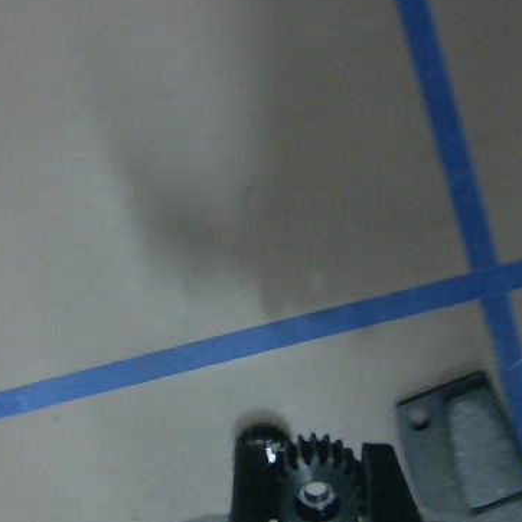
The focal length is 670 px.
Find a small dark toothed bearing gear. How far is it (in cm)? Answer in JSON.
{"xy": [320, 506], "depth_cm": 14.2}
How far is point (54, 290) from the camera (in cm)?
23.3
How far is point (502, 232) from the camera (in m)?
0.23
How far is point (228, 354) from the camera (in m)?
0.24
